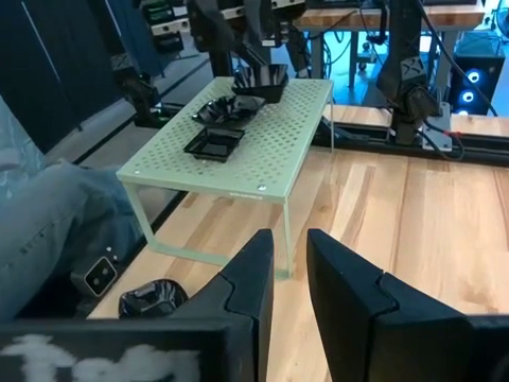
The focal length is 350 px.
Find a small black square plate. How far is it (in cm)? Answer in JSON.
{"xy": [213, 144], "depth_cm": 45.0}
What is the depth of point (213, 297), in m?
0.064
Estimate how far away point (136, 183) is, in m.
0.445
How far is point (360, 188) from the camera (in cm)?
60.4
